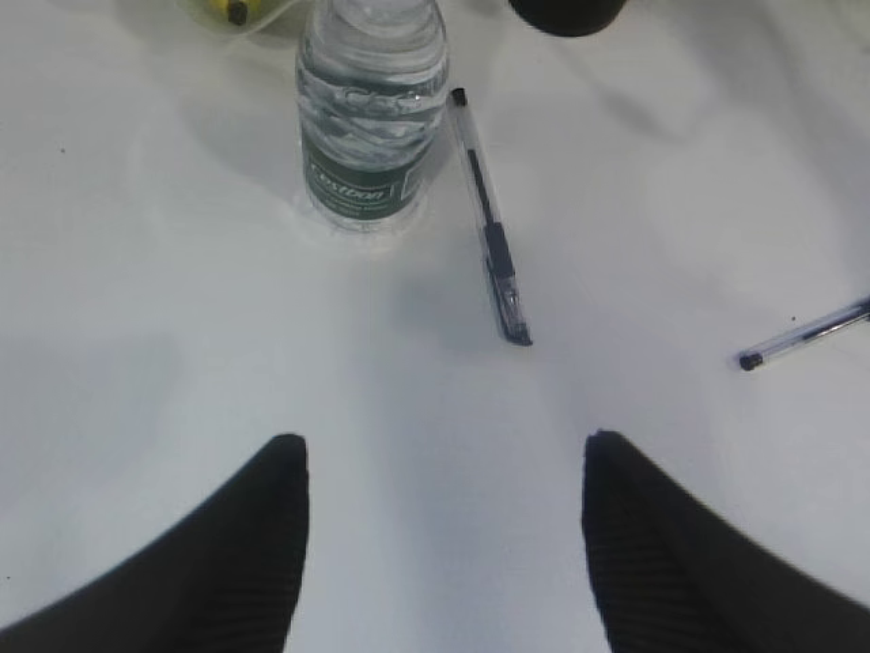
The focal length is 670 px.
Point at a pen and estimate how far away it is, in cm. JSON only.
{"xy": [499, 265], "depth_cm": 35.3}
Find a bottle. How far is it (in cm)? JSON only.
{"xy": [373, 55], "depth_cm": 23.0}
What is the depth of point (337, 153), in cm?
27.1
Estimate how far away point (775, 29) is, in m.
0.431
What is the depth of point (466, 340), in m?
0.345
